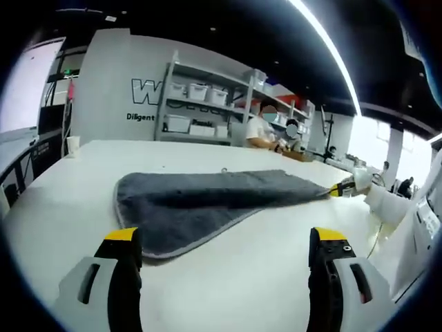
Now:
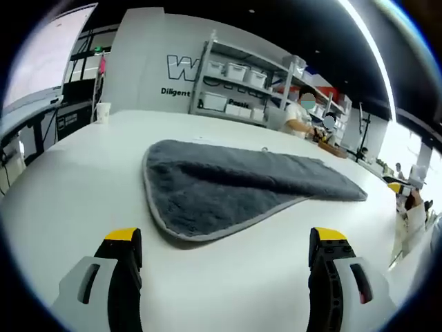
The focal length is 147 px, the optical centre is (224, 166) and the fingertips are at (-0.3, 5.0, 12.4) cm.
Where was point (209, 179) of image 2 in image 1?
[171, 206]
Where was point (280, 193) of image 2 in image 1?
[238, 208]
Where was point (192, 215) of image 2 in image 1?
[158, 238]
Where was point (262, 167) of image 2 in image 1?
[221, 188]
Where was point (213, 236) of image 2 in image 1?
[176, 253]
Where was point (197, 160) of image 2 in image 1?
[161, 190]
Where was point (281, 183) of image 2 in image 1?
[239, 199]
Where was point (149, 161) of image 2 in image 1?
[119, 196]
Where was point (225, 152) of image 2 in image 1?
[186, 179]
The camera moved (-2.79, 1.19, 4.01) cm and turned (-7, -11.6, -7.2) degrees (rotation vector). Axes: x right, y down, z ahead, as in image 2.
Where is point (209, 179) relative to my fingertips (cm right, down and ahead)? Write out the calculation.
In image 1: (171, 206)
Lens distortion: small
With the camera's turn undone = (171, 206) rotated by (7, 11.6, 7.2) degrees = (200, 181)
Parallax in x = 200 - 209 = -9 px, too small to triangulate
Depth ~ 23.9 cm
Right of the camera = (x - centre x) * depth / focal length = (209 - 224) * 23.9 / 147 = -2.4 cm
Down from the camera = (y - centre y) * depth / focal length = (179 - 166) * 23.9 / 147 = 2.1 cm
From the fingertips = (right, down, depth) - fingertips = (-2.4, 2.1, 23.9) - (-0.3, 5.0, 12.4) = (-2.1, -2.9, 11.5) cm
Between the fingers? no
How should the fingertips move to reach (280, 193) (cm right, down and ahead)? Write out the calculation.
In image 1: (238, 208)
Lens distortion: too large to triangulate
Depth ~ 25.5 cm
Right of the camera ~ 10.5 cm
Down from the camera ~ 5.0 cm
From the fingertips = (right, down, depth) - fingertips = (10.5, 5.0, 25.5) - (-0.3, 5.0, 12.4) = (10.8, 0.0, 13.1) cm
Between the fingers? no
